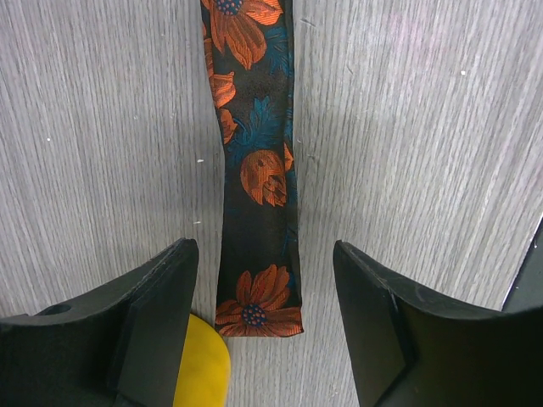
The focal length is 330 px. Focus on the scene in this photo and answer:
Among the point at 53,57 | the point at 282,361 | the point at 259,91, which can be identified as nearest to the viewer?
the point at 259,91

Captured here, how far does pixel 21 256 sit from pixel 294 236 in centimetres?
17.3

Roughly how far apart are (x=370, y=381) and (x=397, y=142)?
0.104 metres

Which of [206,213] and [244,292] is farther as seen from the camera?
[206,213]

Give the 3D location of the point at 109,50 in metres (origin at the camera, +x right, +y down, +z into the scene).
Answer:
(-0.073, -0.069, 0.148)

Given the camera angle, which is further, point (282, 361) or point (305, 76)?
point (282, 361)

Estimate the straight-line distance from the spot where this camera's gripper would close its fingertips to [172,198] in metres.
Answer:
0.059

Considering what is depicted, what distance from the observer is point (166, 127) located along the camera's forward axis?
0.525 feet

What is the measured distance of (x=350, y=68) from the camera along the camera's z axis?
0.470 feet

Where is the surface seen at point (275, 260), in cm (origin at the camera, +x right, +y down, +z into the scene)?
(0.1, 2.2, 13.5)

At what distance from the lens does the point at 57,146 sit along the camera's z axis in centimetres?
16.8

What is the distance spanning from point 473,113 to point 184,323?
0.151 metres

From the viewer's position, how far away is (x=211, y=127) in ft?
0.519

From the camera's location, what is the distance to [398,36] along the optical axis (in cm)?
13.7

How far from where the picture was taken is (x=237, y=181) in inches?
5.19

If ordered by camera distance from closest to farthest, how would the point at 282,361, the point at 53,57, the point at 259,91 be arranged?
1. the point at 259,91
2. the point at 53,57
3. the point at 282,361

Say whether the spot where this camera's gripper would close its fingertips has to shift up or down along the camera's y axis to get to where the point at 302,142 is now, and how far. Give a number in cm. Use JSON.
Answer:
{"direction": "up", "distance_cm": 4.8}

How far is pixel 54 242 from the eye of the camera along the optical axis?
0.630 ft

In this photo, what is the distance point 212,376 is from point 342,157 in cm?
13.6

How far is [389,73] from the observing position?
5.63 inches

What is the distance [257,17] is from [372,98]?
6.0 centimetres

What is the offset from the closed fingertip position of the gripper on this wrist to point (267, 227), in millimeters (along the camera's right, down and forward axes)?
(2, -9, -17)

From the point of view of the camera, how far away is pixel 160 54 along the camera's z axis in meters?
0.147

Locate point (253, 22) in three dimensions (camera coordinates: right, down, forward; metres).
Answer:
(-0.007, -0.070, 0.126)

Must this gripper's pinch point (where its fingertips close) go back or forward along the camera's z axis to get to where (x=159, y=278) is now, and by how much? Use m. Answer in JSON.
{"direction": "back", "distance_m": 0.052}

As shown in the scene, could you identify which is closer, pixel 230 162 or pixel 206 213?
pixel 230 162

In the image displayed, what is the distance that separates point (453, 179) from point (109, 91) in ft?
0.555
